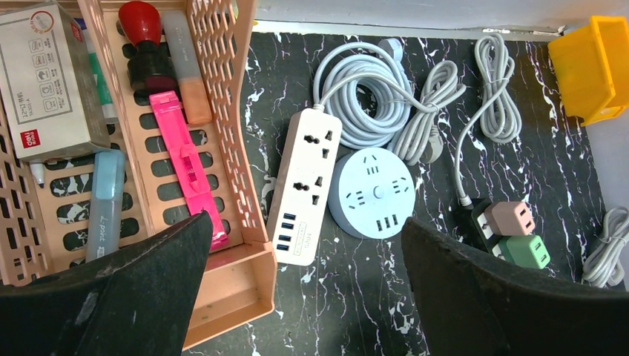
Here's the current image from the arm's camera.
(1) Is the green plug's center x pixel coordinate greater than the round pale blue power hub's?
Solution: yes
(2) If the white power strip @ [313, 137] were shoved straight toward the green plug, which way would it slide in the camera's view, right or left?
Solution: right
